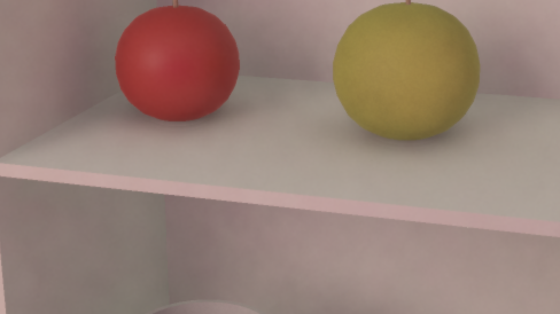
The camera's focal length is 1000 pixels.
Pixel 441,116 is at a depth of 17.0 inches.
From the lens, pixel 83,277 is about 20.6 inches away.
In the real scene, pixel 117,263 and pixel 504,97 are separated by 9.0 inches, point to point.
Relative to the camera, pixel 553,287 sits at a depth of 21.9 inches.
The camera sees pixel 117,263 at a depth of 22.0 inches.
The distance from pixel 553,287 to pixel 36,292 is 11.0 inches.
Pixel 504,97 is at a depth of 20.6 inches.
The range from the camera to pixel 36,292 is 18.8 inches.
